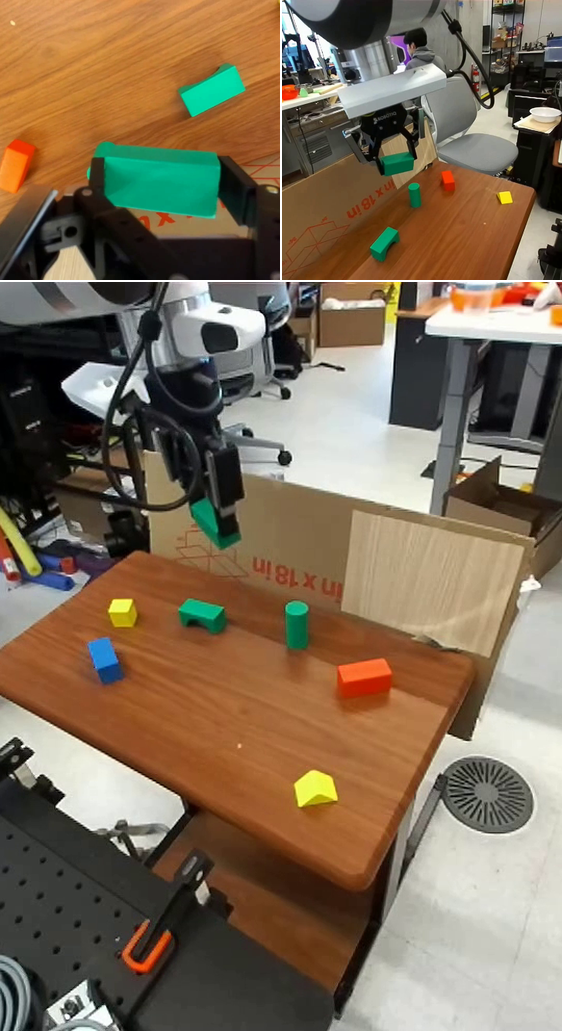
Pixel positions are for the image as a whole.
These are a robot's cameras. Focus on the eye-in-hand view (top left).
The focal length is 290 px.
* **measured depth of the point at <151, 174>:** 16.4 cm
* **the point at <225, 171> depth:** 15.8 cm
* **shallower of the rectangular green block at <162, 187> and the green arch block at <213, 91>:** the rectangular green block
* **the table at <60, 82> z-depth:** 34.8 cm
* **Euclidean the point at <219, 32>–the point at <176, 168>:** 22.9 cm
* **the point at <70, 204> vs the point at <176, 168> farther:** the point at <176, 168>
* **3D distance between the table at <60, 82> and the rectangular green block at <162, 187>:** 23.6 cm
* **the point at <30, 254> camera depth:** 8.9 cm
